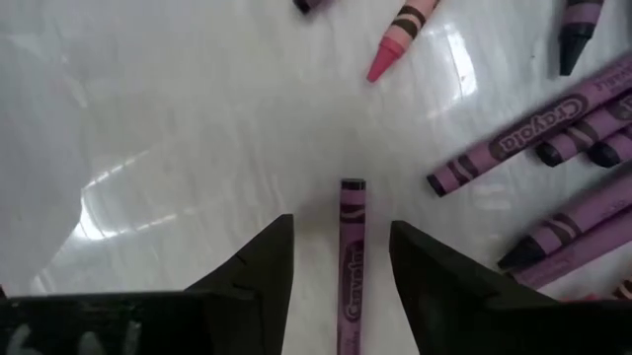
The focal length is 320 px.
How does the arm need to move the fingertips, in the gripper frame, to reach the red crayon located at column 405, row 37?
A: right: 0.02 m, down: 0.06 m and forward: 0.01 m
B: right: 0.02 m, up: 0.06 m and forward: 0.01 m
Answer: B: right: 0.02 m, up: 0.06 m and forward: 0.01 m
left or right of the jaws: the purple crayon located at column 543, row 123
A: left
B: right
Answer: B: right
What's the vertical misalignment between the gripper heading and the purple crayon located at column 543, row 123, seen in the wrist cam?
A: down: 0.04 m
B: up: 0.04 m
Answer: B: up: 0.04 m
